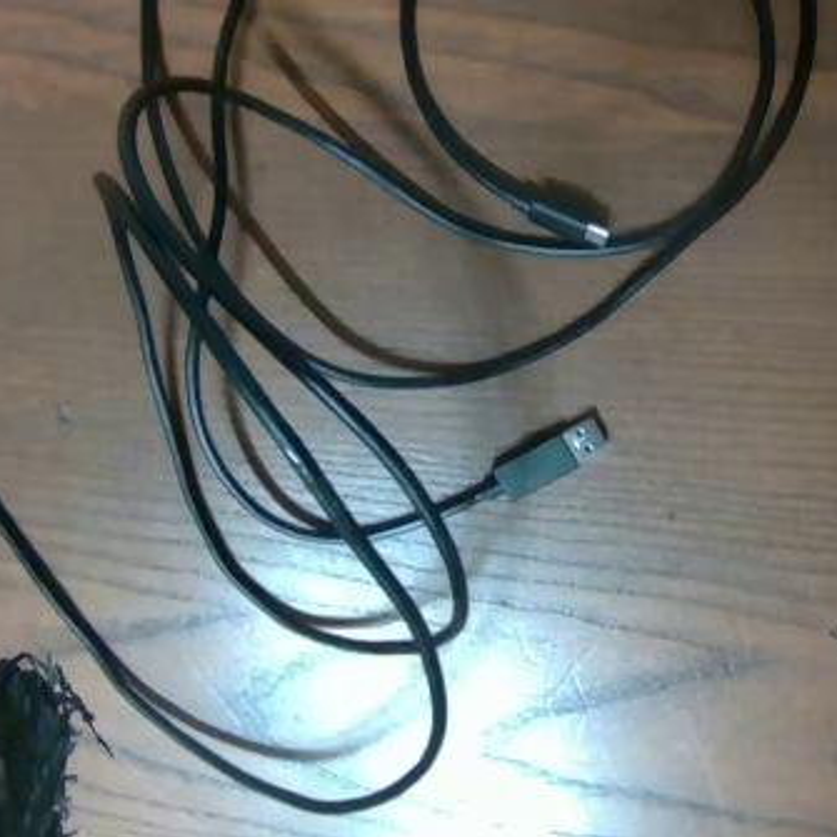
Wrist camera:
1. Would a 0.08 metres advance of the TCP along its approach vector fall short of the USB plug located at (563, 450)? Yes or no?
yes
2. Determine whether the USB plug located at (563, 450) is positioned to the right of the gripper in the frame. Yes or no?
yes
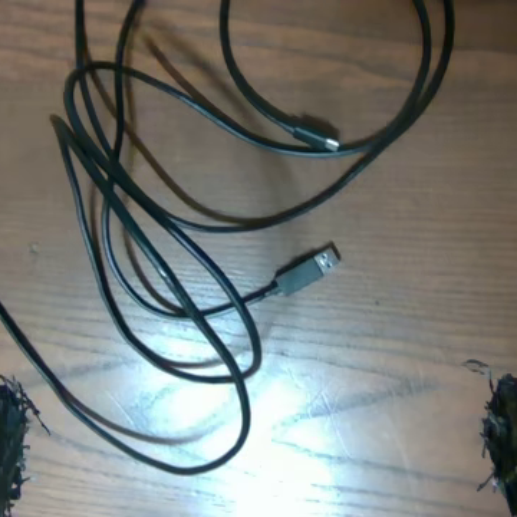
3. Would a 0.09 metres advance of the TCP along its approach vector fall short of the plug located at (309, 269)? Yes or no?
yes
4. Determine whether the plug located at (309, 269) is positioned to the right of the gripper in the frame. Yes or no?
yes
